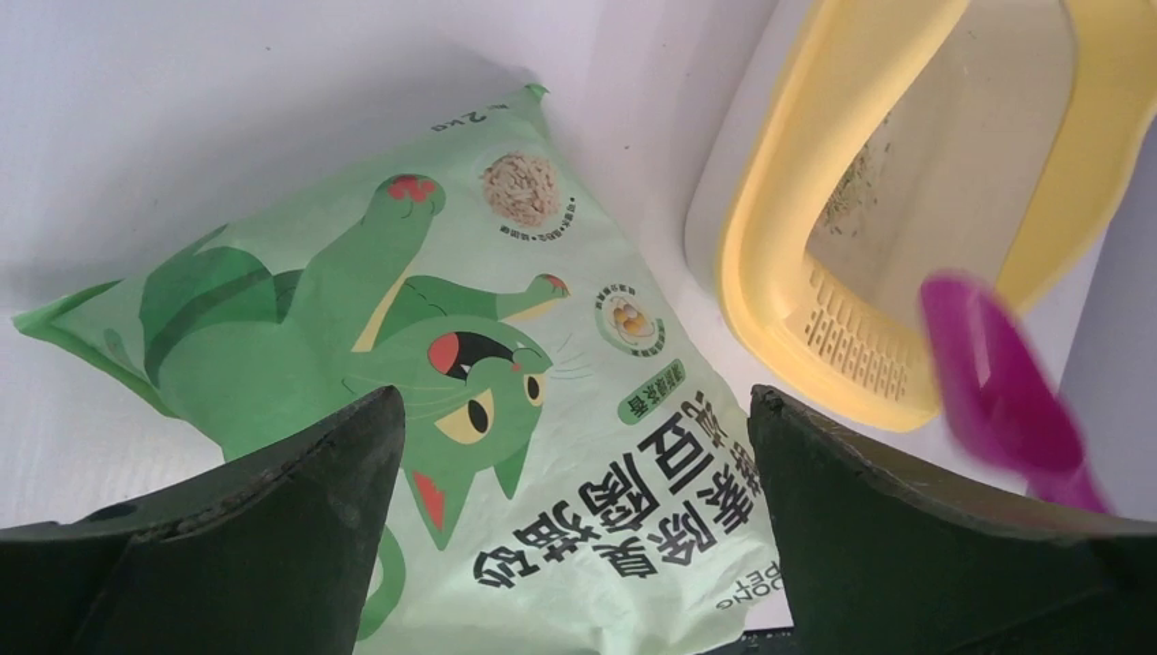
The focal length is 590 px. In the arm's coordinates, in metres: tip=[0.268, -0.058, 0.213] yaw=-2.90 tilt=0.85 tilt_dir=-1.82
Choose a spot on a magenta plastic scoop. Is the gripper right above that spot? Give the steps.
Magenta plastic scoop: at (1006, 412)
Going straight down, the gripper lands at: (462, 341)
Offset right in the picture ~ 0.267 m
Offset up in the picture ~ -0.049 m
Picture right, in the arm's axes = (cos(yaw), sin(yaw)) = (cos(-2.90), sin(-2.90)) = (-0.971, -0.239)
Picture up, in the arm's axes = (-sin(yaw), cos(yaw)) = (0.239, -0.971)
Move = offset right * picture right + offset up * picture up = 0.267 * (-0.971, -0.239) + (-0.049) * (0.239, -0.971) = (-0.271, -0.016) m
Target = tip + move = (0.268, -0.058) + (-0.271, -0.016) = (-0.003, -0.074) m
Distance to move = sqrt((-0.271)**2 + (-0.016)**2) = 0.271 m
Lined up (within 0.02 m)? 0.271 >= 0.02, so no
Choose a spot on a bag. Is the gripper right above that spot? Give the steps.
Bag: at (440, 279)
Going straight down, the gripper lands at: (462, 341)
Offset right in the picture ~ -0.004 m
Offset up in the picture ~ 0.025 m
Picture right, in the arm's axes = (cos(yaw), sin(yaw)) = (cos(-2.90), sin(-2.90)) = (-0.971, -0.239)
Picture up, in the arm's axes = (-sin(yaw), cos(yaw)) = (0.239, -0.971)
Move = offset right * picture right + offset up * picture up = -0.004 * (-0.971, -0.239) + 0.025 * (0.239, -0.971) = (0.010, -0.023) m
Target = tip + move = (0.268, -0.058) + (0.010, -0.023) = (0.278, -0.081) m
Distance to move = sqrt(0.010**2 + (-0.023)**2) = 0.025 m
Lined up (within 0.02 m)? 0.025 >= 0.02, so no
